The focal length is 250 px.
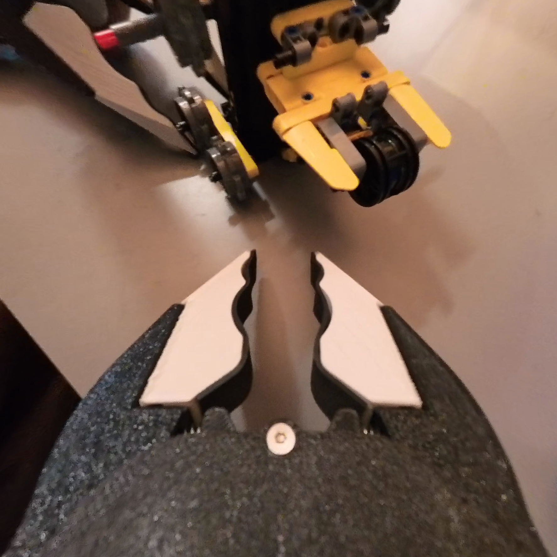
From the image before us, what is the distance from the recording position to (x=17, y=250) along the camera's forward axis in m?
0.17

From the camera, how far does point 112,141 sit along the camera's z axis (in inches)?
7.92

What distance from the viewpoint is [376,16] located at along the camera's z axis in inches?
4.46

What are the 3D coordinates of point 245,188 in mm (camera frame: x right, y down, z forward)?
(-21, -58, 164)

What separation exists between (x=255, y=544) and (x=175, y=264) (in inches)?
6.03

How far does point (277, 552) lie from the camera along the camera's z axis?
0.04 meters

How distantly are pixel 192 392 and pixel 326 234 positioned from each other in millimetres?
135

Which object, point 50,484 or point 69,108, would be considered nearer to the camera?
point 50,484

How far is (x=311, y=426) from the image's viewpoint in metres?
0.14

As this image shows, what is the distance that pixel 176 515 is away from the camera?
43 mm

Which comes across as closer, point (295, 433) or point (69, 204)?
point (295, 433)

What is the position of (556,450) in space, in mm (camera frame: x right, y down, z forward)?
(149, 92, 131)

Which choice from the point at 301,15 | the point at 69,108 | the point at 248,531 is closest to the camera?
the point at 248,531

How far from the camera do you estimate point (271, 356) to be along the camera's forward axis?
0.492ft

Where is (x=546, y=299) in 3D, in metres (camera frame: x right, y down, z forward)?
(0.171, 0.013, 0.156)

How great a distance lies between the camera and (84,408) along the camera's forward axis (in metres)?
0.06

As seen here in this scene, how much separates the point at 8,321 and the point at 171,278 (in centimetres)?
11.4

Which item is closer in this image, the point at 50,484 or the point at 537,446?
the point at 50,484

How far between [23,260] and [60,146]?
9.4 centimetres

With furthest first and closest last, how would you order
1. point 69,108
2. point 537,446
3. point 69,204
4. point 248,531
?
point 69,108 > point 69,204 > point 537,446 > point 248,531

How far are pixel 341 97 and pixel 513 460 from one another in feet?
0.66

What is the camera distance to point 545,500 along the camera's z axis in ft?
0.41

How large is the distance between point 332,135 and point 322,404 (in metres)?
0.10
